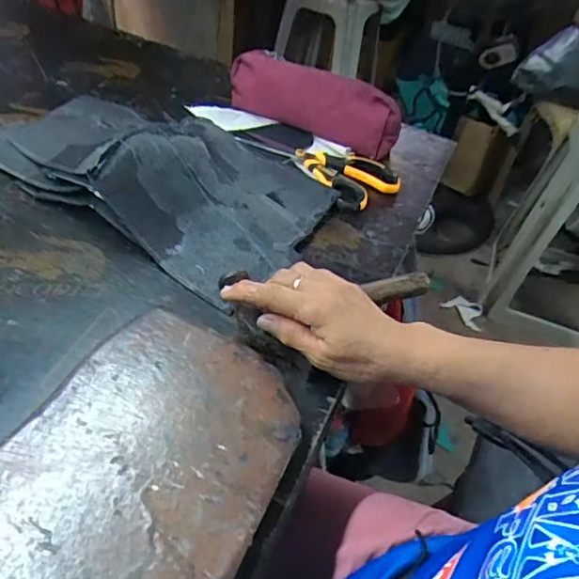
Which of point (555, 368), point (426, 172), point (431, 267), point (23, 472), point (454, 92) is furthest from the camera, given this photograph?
point (431, 267)

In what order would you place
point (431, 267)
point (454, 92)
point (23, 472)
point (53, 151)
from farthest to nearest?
point (431, 267) → point (454, 92) → point (53, 151) → point (23, 472)

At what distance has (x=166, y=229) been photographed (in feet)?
1.681

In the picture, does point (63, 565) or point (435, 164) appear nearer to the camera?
point (63, 565)

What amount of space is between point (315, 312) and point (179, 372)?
114 millimetres

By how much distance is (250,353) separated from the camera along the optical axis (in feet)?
1.410

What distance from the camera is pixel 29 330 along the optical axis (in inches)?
17.71

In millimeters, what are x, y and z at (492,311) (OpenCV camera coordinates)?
(544, 59, 1452)

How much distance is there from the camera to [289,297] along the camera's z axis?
1.373 ft

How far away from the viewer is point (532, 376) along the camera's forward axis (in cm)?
40.1

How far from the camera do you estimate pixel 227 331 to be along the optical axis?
0.473 m

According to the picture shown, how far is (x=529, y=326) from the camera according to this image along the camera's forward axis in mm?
1460

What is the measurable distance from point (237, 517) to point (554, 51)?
56.32 inches

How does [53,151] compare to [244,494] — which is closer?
[244,494]

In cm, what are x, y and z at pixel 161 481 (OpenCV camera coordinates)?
(-8.3, 12.5, 35.2)

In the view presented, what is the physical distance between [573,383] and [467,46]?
1.572 meters

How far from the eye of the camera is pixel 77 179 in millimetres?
512

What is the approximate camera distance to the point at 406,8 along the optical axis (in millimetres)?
1498

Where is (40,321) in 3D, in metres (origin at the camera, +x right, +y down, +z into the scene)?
(-0.210, 0.027, 0.456)

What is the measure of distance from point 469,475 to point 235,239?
41.6cm

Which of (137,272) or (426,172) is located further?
(426,172)

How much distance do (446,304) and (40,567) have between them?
4.368ft

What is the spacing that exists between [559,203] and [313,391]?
992 millimetres
